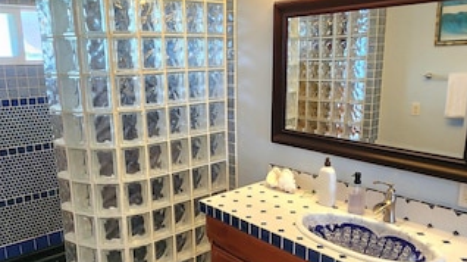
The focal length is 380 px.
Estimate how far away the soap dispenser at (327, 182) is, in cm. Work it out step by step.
Edge pixels: (327, 157), (326, 206)
True size ≈ 22.8 cm
Size in the image = sqrt((327 - 326)^2 + (206 - 157)^2) = 49 px
Distance from the camera = focal length * true size / size in the image = 380 * 22.8 / 49 = 176.8 cm
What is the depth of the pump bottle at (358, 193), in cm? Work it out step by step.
Edge pixels: (356, 171), (356, 214)
True size ≈ 19.0 cm
Size in the image = 214 - 171 = 43 px
Distance from the camera = focal length * true size / size in the image = 380 * 19.0 / 43 = 167.9 cm
